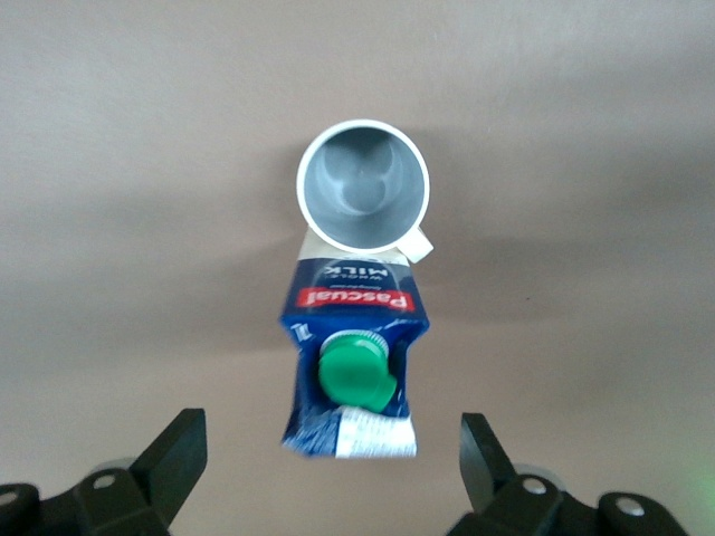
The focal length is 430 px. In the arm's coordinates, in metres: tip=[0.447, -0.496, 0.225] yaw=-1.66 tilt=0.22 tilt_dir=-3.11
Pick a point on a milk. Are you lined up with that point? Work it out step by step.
Milk: pixel (352, 357)
Going straight down, the gripper lands at: (336, 385)
Gap right in the image ≈ 0.008 m
Gap up in the image ≈ 0.013 m
Image right, in the arm's axes = (cos(yaw), sin(yaw)) = (cos(-1.66), sin(-1.66)) = (-0.089, -0.996)
Image up, in the arm's axes = (-sin(yaw), cos(yaw)) = (0.996, -0.089)
Move = gap right * image right + gap up * image up = 0.008 * (-0.089, -0.996) + 0.013 * (0.996, -0.089) = (0.012, -0.009) m
Target = tip + move = (0.447, -0.496) + (0.012, -0.009) = (0.459, -0.505) m
Distance to move = sqrt(0.012^2 + (-0.009)^2) = 0.015 m
Lined up (within 0.02 m)? 0.015 < 0.02, so yes
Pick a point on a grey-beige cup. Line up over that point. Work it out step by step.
Grey-beige cup: pixel (363, 184)
Going straight down, the gripper lands at: (336, 385)
Gap right in the image ≈ 0.020 m
Gap up in the image ≈ 0.070 m
Image right, in the arm's axes = (cos(yaw), sin(yaw)) = (cos(-1.66), sin(-1.66)) = (-0.089, -0.996)
Image up, in the arm's axes = (-sin(yaw), cos(yaw)) = (0.996, -0.089)
Move = gap right * image right + gap up * image up = 0.020 * (-0.089, -0.996) + 0.070 * (0.996, -0.089) = (0.068, -0.026) m
Target = tip + move = (0.447, -0.496) + (0.068, -0.026) = (0.515, -0.522) m
Distance to move = sqrt(0.068^2 + (-0.026)^2) = 0.073 m
Lined up already (within 0.02 m)? 0.073 >= 0.02, so no
